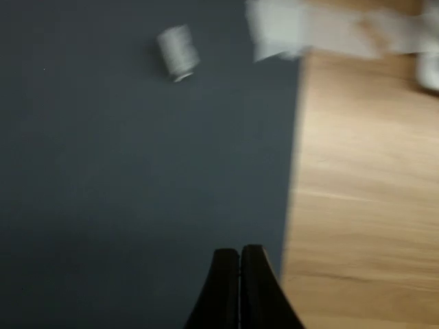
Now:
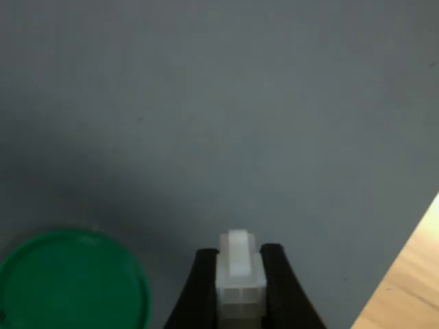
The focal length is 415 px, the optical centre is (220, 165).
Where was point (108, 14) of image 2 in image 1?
out of view
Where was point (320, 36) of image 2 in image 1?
[121, 102]
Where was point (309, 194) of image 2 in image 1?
[172, 229]
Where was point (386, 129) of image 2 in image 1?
[211, 150]
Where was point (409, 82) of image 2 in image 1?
[213, 106]
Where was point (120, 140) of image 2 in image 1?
out of view
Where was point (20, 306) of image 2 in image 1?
out of view
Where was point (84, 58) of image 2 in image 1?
out of view
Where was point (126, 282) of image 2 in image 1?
out of view
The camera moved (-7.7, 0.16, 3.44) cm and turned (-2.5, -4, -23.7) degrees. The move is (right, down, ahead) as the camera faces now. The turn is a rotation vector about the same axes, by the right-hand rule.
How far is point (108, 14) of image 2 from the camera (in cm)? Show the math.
Match in image 1: out of view, so can't triangulate
Depth ≈ 21.6 cm
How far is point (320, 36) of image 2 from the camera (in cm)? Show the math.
Match in image 1: (121, 102)
Lens distortion: small
Corrected for the turn = (121, 102) rotated by (2.5, 4, 23.7) degrees = (187, 56)
Shift in x = 187 - 320 = -133 px
Pixels from centre = 187 - 220 = -33 px
Depth = (focal length × move right - pixels from centre × move ahead) / shift = (415 × (-7.7) - (-33) × 3.44) / (-133) = (-3195.5 - (-113.52)) / (-133) = -3081.98 / (-133) = 23.2 cm
